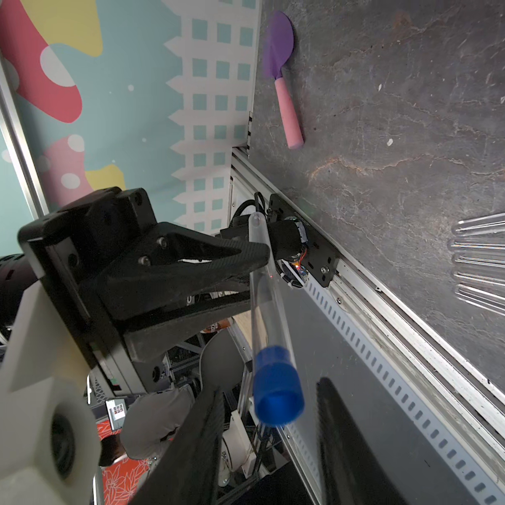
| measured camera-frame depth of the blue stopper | 0.084 m |
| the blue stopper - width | 0.014 m |
